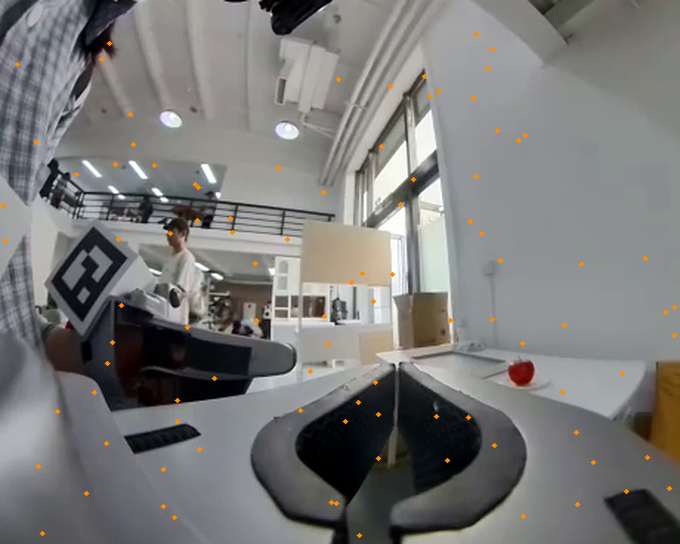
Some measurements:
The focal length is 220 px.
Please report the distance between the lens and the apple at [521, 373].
0.47 m
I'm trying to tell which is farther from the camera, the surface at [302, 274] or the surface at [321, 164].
the surface at [321, 164]
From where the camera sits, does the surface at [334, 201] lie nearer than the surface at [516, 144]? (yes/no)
no
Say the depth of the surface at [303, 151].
5.98 m
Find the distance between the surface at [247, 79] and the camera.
3.97 m
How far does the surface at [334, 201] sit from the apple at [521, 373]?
6.05 m
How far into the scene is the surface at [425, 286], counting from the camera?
2.46 m
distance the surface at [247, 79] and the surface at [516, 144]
5.57 m
